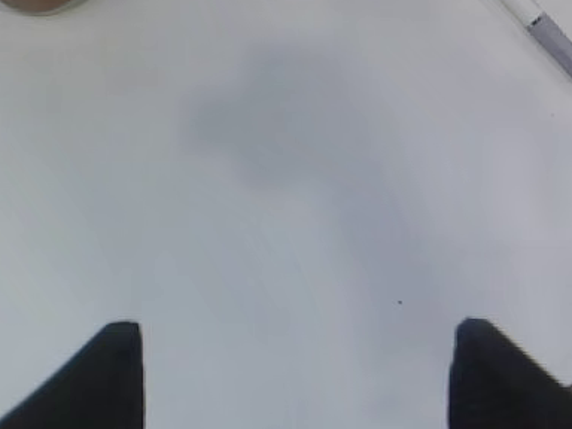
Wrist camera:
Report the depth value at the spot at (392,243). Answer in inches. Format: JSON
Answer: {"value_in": 13.9}
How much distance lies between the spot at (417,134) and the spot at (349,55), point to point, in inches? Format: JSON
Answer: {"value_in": 2.1}
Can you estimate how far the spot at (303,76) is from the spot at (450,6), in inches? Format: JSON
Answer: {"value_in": 3.6}
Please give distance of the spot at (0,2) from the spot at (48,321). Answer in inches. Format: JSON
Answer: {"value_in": 5.9}
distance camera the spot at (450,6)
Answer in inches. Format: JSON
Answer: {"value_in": 15.0}
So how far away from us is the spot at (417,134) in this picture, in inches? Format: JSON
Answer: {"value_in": 14.4}
